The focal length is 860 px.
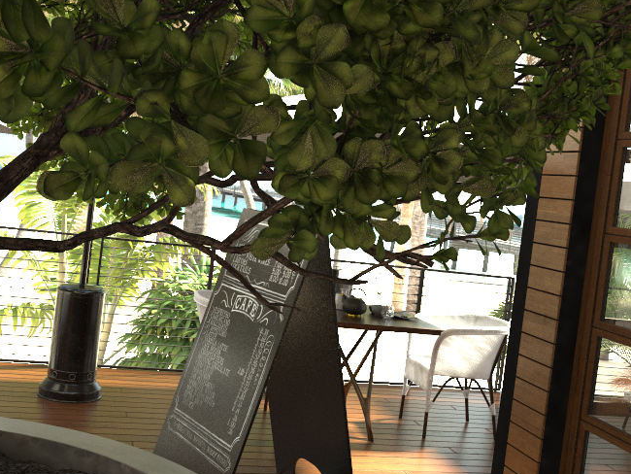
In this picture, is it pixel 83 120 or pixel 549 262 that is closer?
pixel 83 120

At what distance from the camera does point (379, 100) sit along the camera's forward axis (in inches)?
23.1

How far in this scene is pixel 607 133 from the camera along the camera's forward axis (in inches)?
163

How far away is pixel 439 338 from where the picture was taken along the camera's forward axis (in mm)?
5624

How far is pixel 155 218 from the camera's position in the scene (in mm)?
11058

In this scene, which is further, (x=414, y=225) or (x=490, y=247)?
(x=490, y=247)

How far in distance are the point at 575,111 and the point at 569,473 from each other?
3.39m

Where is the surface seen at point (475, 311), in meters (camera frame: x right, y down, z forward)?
(5.73, 2.66, 30.97)

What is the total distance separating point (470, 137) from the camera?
125 centimetres

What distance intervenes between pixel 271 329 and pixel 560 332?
4.77ft

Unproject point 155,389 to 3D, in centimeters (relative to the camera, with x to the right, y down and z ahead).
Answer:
(-112, 107, 606)

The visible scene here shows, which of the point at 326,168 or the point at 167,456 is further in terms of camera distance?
the point at 167,456

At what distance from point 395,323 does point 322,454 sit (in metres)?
1.46

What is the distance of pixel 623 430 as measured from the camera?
12.7 ft

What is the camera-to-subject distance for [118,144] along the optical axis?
1.67ft

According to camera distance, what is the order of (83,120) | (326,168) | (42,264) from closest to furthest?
1. (83,120)
2. (326,168)
3. (42,264)

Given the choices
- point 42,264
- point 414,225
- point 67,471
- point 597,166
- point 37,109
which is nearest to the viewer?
point 67,471

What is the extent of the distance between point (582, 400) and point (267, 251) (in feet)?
12.7

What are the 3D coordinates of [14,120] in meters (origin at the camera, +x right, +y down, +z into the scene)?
(-0.14, -0.05, 0.39)

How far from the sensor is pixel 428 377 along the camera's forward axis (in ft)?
18.6

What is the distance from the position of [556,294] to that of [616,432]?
2.32ft

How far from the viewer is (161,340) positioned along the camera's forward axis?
11259mm

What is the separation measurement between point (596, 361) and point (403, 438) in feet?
6.01
